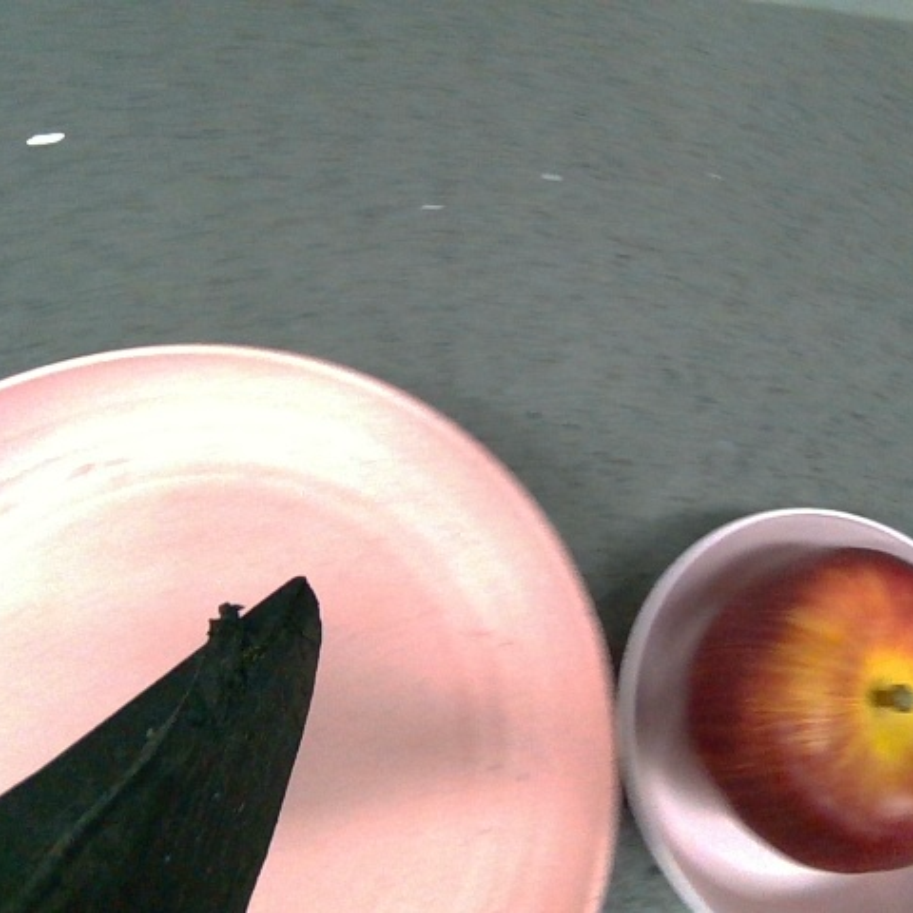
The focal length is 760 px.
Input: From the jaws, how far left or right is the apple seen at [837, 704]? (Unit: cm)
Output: Just about 5.4 centimetres right.
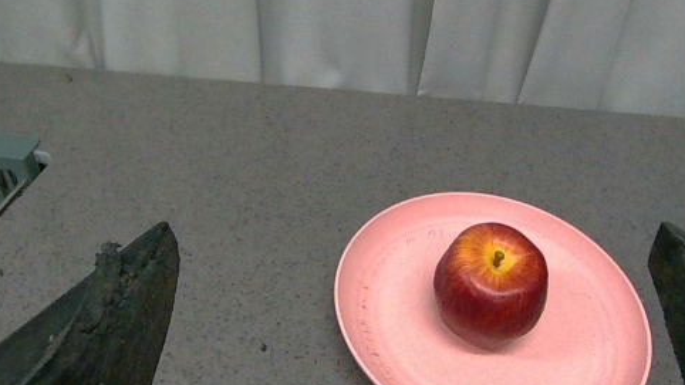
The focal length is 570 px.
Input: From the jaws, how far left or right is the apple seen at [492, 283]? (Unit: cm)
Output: Just about 8.0 centimetres right.
